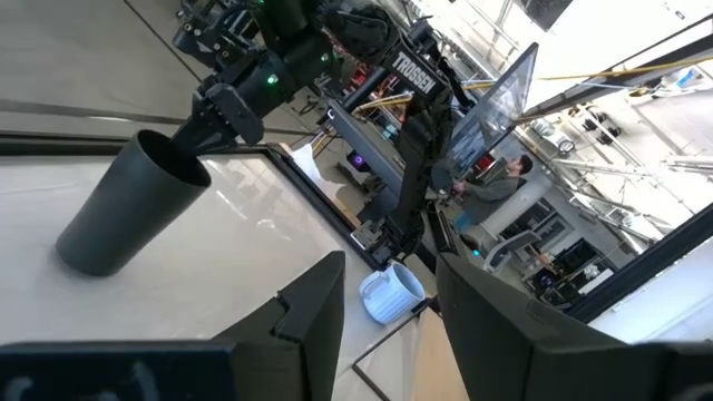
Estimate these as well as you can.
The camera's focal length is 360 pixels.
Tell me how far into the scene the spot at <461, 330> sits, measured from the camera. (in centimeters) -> about 8.6 cm
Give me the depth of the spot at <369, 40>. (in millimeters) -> about 368 mm
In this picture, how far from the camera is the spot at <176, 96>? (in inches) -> about 105.2 in
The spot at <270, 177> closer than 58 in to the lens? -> yes
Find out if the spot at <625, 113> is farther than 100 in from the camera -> yes
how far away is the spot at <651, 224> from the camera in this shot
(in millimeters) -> about 4338 mm
